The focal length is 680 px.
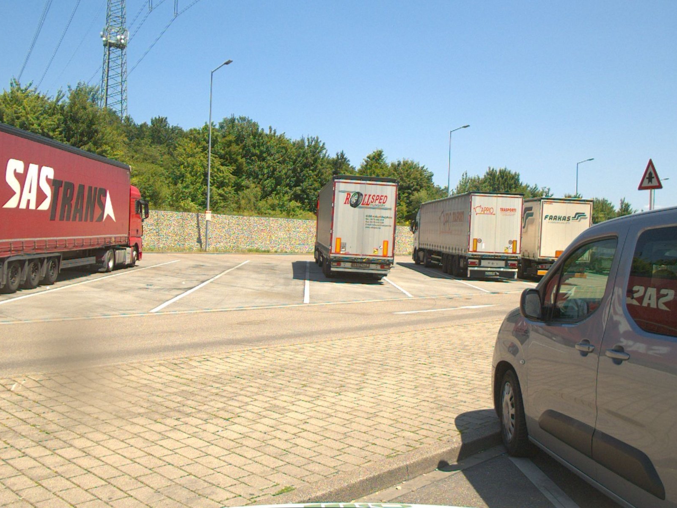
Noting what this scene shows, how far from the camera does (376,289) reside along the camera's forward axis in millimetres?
24359

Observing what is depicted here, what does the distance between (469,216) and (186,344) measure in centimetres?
2362

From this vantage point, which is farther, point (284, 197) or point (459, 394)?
point (284, 197)

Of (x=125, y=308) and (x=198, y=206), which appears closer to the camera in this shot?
(x=125, y=308)

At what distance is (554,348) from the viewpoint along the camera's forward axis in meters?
4.54

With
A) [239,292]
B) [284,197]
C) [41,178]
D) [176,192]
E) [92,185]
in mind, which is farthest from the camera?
[284,197]

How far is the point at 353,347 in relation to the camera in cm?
960

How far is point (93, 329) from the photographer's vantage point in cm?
1199

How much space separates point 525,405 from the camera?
519cm

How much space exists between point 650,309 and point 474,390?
3766mm

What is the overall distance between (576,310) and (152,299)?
48.7ft

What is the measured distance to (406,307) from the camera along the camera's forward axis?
59.4 ft

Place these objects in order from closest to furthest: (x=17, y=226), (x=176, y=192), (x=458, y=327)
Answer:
(x=458, y=327), (x=17, y=226), (x=176, y=192)

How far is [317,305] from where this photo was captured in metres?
18.1

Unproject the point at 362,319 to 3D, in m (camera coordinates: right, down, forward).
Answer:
(0.51, 1.32, 14.47)

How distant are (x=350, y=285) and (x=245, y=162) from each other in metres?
32.2

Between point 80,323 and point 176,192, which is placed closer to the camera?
point 80,323

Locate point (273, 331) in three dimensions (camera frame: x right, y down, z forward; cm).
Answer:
(-116, 130, 1203)

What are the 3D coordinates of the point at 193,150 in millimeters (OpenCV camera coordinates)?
(-11096, -7575, 51922)

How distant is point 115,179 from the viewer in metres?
25.6

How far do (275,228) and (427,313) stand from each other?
38206mm

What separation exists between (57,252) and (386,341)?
13.5 metres

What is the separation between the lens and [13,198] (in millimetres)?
17023
